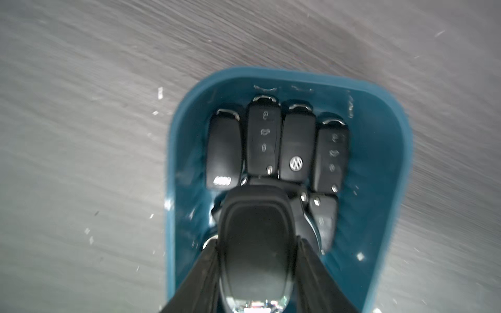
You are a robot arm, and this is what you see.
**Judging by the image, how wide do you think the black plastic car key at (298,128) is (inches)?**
about 1.2in

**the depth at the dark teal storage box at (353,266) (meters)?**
about 0.153m

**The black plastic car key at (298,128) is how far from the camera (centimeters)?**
about 15.5cm

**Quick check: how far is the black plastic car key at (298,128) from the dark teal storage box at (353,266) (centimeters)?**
about 12.3cm

